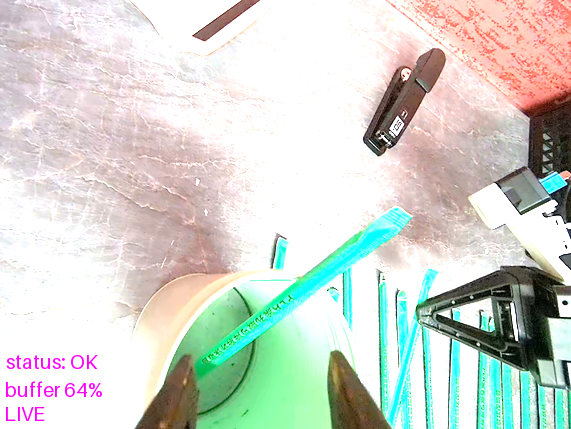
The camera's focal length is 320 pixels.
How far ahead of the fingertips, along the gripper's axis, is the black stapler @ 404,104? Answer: 13.0 inches
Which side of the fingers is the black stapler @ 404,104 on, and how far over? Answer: 7.0 inches to the right
